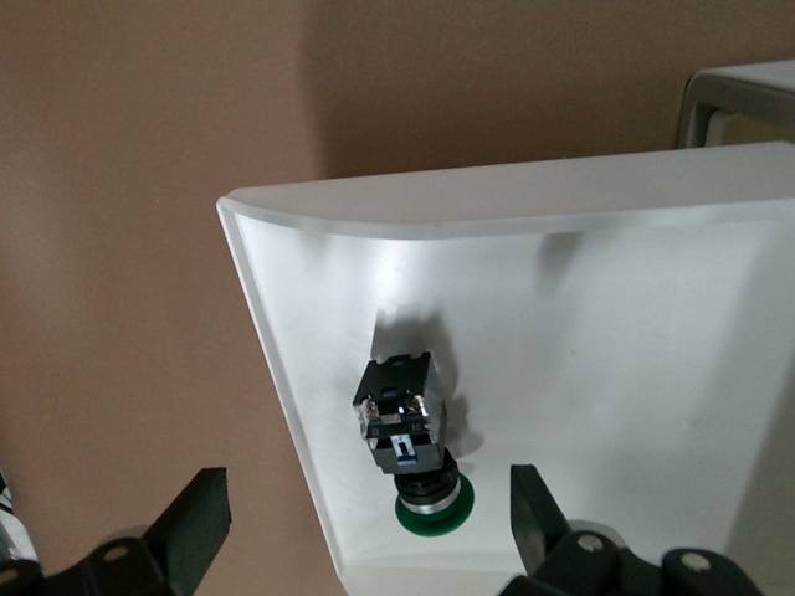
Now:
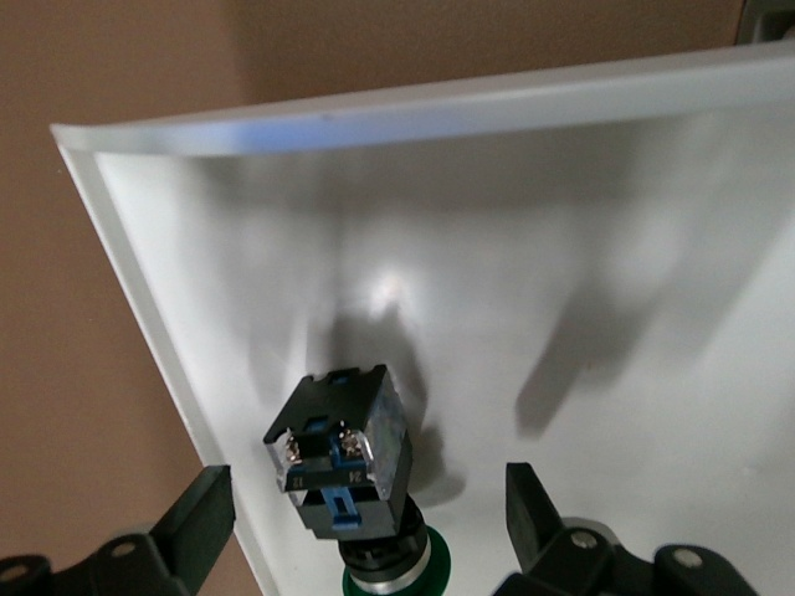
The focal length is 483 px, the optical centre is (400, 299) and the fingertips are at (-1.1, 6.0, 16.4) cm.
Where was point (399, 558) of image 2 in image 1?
[440, 487]
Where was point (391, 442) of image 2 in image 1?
[437, 406]
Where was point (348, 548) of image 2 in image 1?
[404, 480]
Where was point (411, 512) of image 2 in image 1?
[448, 455]
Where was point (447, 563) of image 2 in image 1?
[472, 496]
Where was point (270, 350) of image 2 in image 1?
[345, 342]
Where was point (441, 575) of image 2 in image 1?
[467, 505]
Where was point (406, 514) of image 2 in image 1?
[446, 456]
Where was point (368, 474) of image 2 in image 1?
[425, 425]
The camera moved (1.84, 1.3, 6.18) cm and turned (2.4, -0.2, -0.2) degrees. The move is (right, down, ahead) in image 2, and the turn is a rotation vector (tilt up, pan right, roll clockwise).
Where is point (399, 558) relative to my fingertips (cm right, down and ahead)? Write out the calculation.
Match in image 1: (440, 487)
Lens distortion: small
With the camera's turn undone = (440, 487) rotated by (-2.4, 0.2, 0.2) degrees = (442, 511)
Disparity in y = 511 - 558 = -47 px
Pixels from centre = 511 - 299 = 212 px
Depth = (focal length * move down - pixels from centre * move ahead) / disparity = (483 * 1.3 - 212 * 6.18) / (-47) = (627.9 - 1310.16) / (-47) = -682.26 / (-47) = 14.5 cm
Right of the camera = (x - centre x) * depth / focal length = (399 - 400) * 14.5 / 483 = 0.0 cm
Down from the camera = (y - centre y) * depth / focal length = (558 - 299) * 14.5 / 483 = 7.8 cm
From the fingertips = (right, down, depth) - fingertips = (0.0, 7.8, 14.5) - (-1.1, 6.0, 16.4) = (1.1, 1.8, -1.9) cm
Between the fingers? maybe
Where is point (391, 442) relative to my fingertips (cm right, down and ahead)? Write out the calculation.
Match in image 1: (437, 406)
Lens distortion: small
With the camera's turn undone = (437, 406) rotated by (-2.4, 0.2, 0.2) degrees = (439, 428)
Disparity in x = 439 - 391 = 48 px
Pixels from centre = 439 - 400 = 39 px
Depth = (focal length * move right - pixels from centre * move ahead) / disparity = (483 * 1.84 - 39 * 6.18) / 48 = (888.72 - 241.02) / 48 = 647.7 / 48 = 13.5 cm
Right of the camera = (x - centre x) * depth / focal length = (391 - 400) * 13.5 / 483 = -0.3 cm
Down from the camera = (y - centre y) * depth / focal length = (442 - 299) * 13.5 / 483 = 4.0 cm
From the fingertips = (right, down, depth) - fingertips = (-0.3, 4.0, 13.5) - (-1.1, 6.0, 16.4) = (0.8, -2.0, -2.9) cm
Between the fingers? no
